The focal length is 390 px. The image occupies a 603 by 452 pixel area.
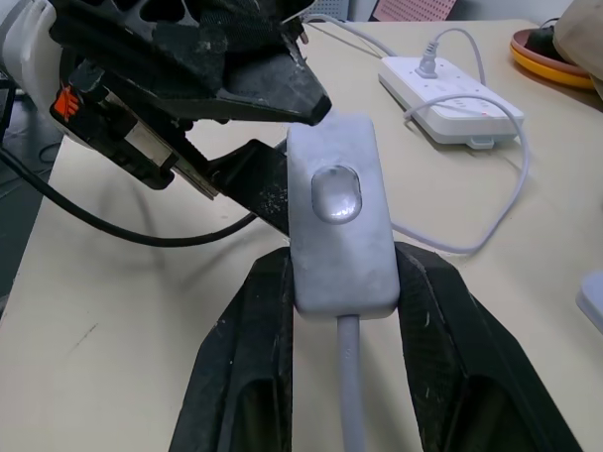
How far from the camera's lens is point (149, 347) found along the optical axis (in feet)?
0.67

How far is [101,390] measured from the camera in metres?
0.19

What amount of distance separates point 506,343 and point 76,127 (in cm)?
14.4

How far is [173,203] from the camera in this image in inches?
11.40

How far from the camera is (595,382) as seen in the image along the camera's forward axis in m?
0.21

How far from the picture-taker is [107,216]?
27.5 cm

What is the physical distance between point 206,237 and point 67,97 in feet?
0.46

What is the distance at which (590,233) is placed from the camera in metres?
0.30

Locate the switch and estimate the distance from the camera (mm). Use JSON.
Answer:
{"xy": [337, 217], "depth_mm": 94}

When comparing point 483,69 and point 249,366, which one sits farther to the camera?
point 483,69

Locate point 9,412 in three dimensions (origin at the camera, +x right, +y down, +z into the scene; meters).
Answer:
(-0.133, 0.085, 0.177)

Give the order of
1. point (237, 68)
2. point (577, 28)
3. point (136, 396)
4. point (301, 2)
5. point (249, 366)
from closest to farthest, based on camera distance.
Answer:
point (249, 366) → point (237, 68) → point (301, 2) → point (136, 396) → point (577, 28)

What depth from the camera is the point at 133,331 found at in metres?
0.21

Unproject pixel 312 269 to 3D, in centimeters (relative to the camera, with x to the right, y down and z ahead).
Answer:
(0.3, 1.0, 9.0)

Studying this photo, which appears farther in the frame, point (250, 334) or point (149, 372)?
point (149, 372)

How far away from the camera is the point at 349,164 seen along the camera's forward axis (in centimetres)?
10.0

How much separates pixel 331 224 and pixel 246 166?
2.89 inches

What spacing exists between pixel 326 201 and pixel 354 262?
0.053ft
